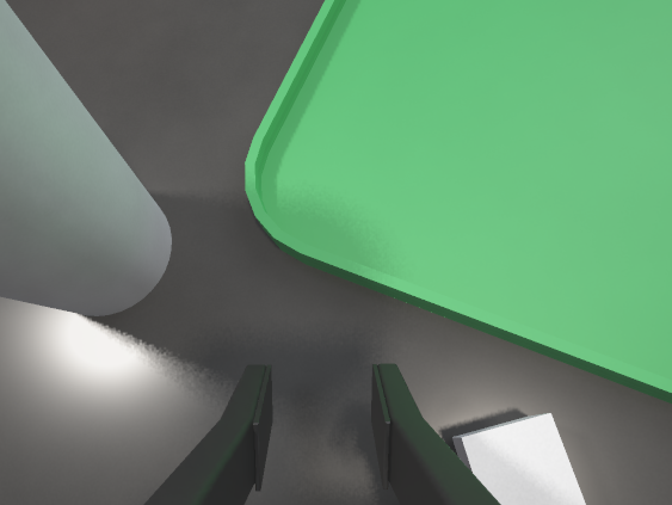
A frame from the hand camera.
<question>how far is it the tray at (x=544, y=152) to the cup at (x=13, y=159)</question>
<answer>6.2 in</answer>
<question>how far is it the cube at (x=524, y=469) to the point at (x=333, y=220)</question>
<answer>3.8 in</answer>
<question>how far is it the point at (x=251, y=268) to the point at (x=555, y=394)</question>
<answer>4.2 in</answer>
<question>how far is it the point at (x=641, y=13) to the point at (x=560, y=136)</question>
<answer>2.4 in</answer>
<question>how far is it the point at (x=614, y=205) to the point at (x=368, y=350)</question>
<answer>3.7 in</answer>
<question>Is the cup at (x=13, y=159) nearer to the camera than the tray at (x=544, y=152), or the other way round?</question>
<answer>the cup</answer>
